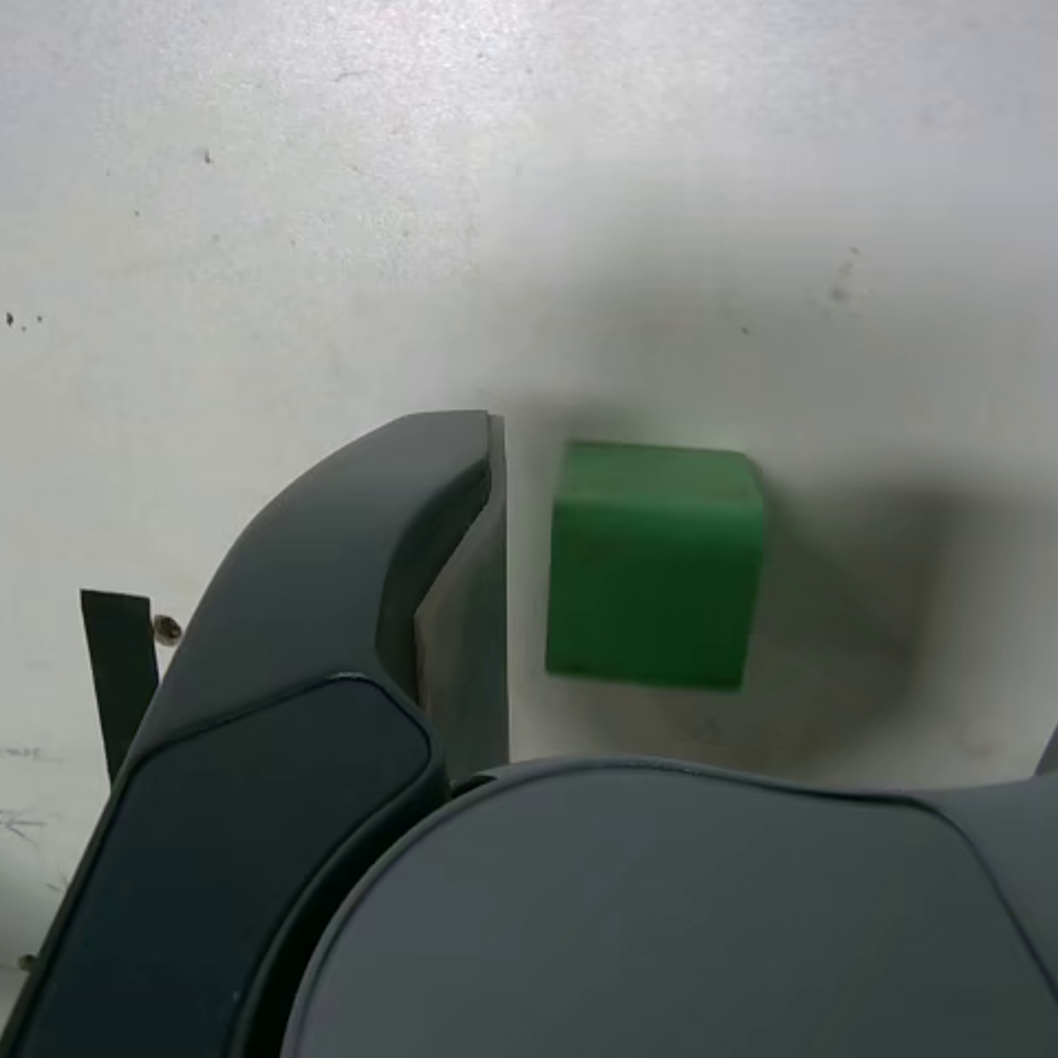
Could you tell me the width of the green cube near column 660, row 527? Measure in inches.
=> About 1.5 in, judging by the image.
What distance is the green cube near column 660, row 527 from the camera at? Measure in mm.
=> About 158 mm from the camera.
